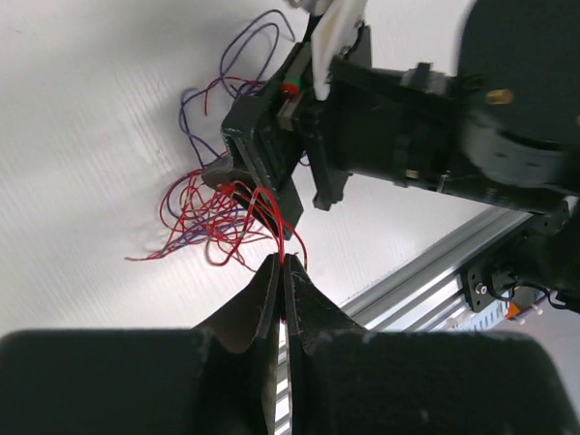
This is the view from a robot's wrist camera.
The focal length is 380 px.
measured depth of point column 254, row 61 (metres): 0.297
measured depth of point column 338, row 168 (metres): 0.201
real distance point column 230, row 117 to point column 324, row 184 (metres): 0.065
depth of point column 533, row 65 (metres): 0.099
closer to camera (point column 126, row 198 vs point column 230, row 117): point column 230, row 117
